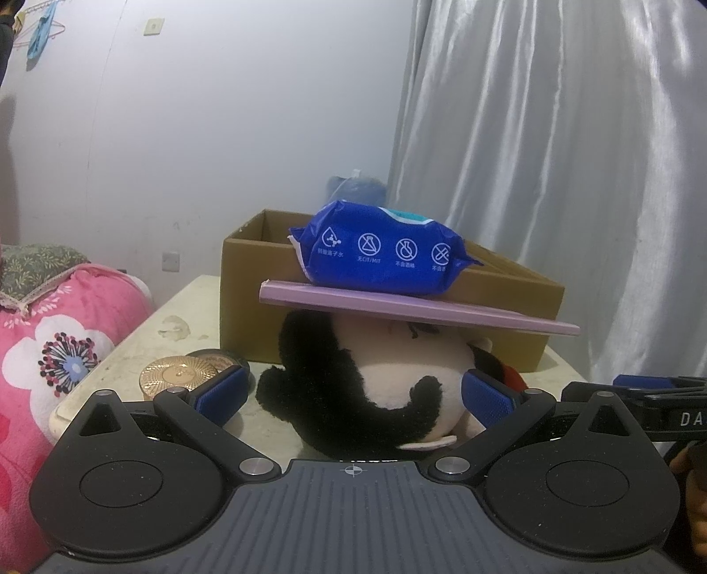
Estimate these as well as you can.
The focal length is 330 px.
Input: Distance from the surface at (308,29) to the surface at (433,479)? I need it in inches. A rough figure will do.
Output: Around 58 inches
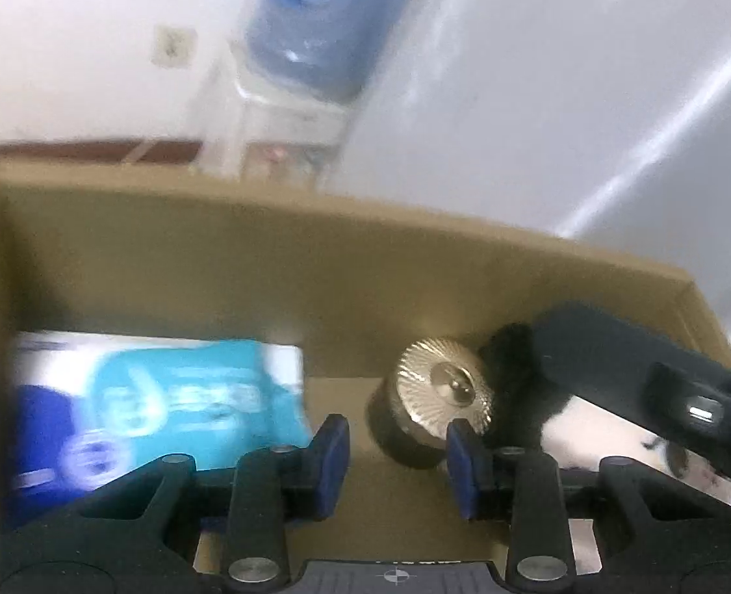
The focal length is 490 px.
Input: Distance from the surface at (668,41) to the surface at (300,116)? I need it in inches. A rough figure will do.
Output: Around 29 inches
